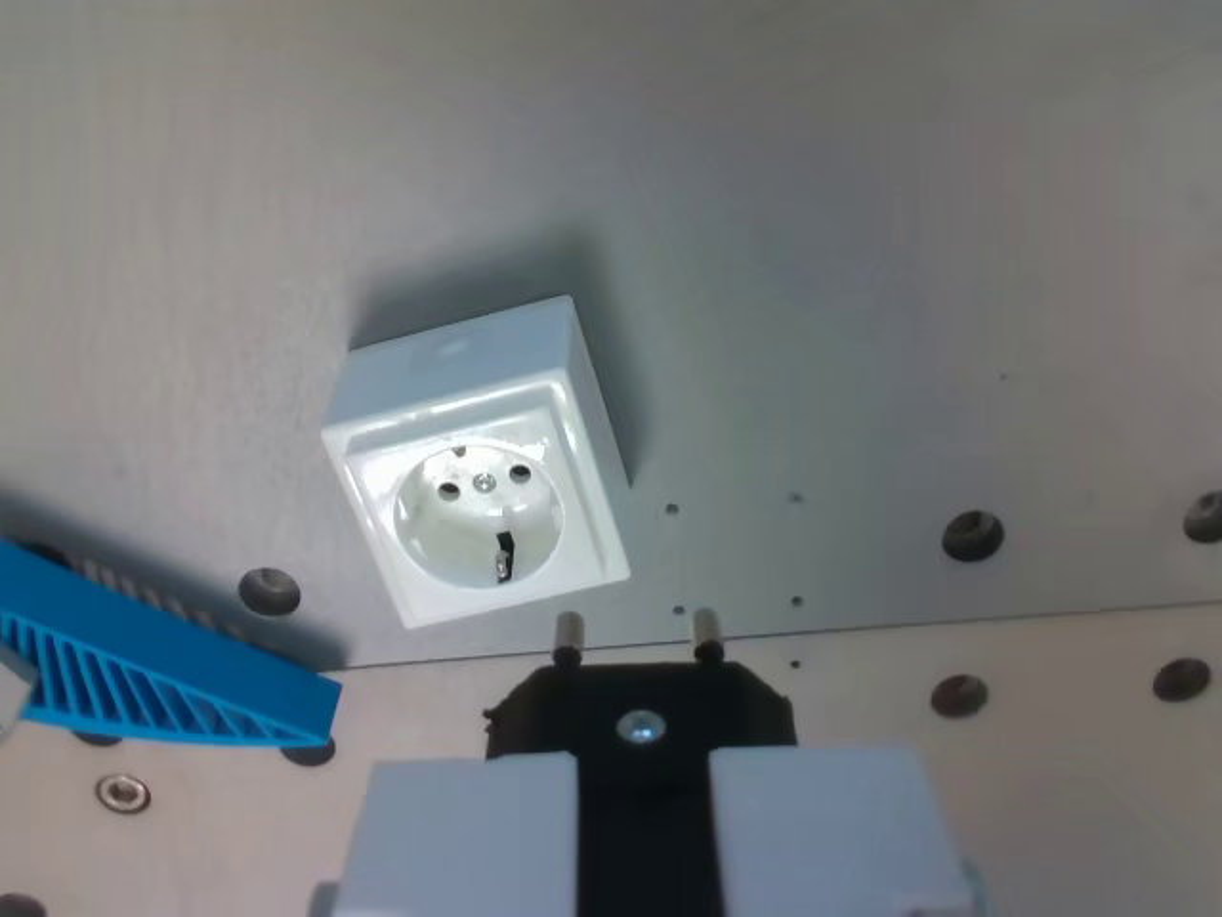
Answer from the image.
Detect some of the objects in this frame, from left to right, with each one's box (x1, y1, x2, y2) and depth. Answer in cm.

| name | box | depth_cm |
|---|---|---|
| blue plastic part | [0, 543, 342, 747] | 32.1 |
| white power socket | [323, 296, 630, 627] | 28.9 |

